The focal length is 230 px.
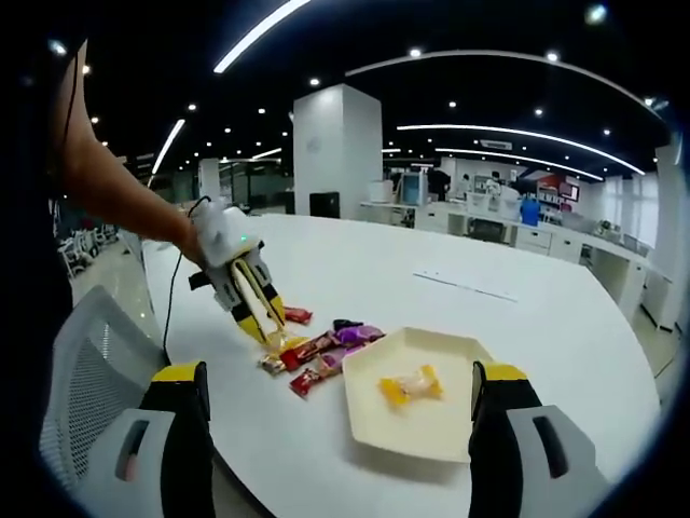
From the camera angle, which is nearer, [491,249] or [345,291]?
[345,291]

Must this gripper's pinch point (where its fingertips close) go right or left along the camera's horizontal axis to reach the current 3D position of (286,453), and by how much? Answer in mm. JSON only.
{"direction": "left", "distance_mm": 66}

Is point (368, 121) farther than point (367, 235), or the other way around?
point (368, 121)

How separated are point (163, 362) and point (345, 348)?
0.302 m

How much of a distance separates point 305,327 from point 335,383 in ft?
0.456

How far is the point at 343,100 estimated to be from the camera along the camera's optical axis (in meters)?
2.469

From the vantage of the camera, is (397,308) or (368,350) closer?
(368,350)

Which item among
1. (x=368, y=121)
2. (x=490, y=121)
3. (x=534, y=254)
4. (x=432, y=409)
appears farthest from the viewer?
(x=490, y=121)

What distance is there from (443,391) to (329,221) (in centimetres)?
130.3

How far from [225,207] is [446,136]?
627.5 centimetres

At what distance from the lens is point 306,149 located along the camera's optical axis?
306.2cm

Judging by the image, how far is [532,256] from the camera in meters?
0.755

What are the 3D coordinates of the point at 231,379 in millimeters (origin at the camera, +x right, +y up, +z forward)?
(-149, -158, 255)

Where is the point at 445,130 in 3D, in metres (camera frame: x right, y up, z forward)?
(2.548, 3.248, 4.407)

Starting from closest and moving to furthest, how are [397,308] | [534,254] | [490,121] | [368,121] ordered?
[397,308] → [534,254] → [368,121] → [490,121]

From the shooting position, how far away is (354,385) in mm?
243

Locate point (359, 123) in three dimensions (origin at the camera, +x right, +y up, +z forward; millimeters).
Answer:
(267, 2010, 2817)

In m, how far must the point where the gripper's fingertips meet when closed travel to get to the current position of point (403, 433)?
0.142

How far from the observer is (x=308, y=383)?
0.819 ft

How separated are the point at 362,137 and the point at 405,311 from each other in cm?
316.9

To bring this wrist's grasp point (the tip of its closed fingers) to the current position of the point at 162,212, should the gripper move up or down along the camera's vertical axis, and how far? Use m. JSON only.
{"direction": "up", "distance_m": 0.133}

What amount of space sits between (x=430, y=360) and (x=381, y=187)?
2.710 metres

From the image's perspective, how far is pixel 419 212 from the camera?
2386 millimetres

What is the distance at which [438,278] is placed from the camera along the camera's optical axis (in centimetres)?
56.8

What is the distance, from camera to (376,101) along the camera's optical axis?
2.983 m

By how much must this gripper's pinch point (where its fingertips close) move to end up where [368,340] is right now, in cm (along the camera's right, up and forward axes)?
(3.0, -6.1, 20.2)

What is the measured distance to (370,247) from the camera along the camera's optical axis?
33.90 inches
